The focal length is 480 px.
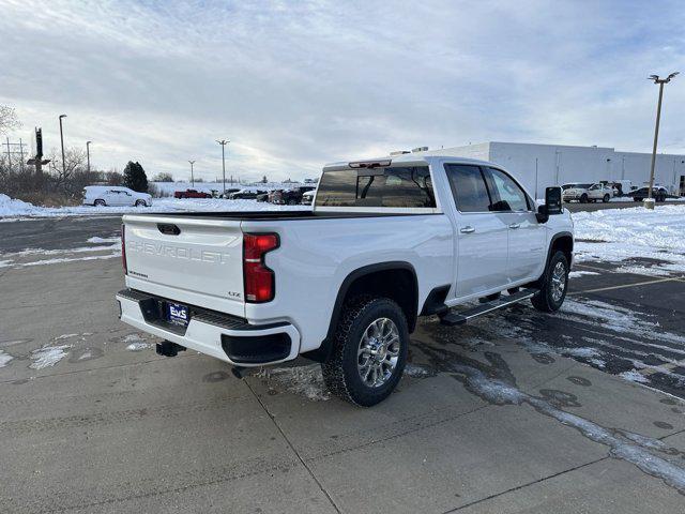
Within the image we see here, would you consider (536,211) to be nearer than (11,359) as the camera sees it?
No

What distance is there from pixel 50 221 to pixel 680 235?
2673cm

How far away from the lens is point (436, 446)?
325 cm

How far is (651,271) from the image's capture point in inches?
386

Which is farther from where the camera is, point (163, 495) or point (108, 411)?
point (108, 411)

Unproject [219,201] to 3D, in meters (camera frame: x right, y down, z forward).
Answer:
(-11.93, -5.36, 46.44)

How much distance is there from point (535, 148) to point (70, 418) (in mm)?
57301

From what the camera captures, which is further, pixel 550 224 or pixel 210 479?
pixel 550 224

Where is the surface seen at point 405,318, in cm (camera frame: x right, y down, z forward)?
(53, 52, 401)

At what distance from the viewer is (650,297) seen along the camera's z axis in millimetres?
7539

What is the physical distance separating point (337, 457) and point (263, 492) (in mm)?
555

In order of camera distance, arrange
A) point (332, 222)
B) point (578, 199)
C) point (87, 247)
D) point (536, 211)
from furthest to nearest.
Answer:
point (578, 199) > point (87, 247) > point (536, 211) > point (332, 222)

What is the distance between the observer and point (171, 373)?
14.7 feet

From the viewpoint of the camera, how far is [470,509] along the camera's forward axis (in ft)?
8.56

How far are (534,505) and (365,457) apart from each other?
3.37ft

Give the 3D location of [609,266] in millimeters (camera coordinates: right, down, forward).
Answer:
(5903, 201, 10547)

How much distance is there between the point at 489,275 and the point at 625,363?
1554 millimetres

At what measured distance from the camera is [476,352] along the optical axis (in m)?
5.04

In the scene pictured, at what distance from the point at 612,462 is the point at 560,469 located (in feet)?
1.26

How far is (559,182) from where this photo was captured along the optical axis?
55.4 m

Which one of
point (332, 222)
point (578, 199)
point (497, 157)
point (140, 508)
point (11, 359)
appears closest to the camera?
point (140, 508)

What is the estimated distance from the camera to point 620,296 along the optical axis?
25.0 ft

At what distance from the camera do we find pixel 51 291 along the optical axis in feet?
25.9
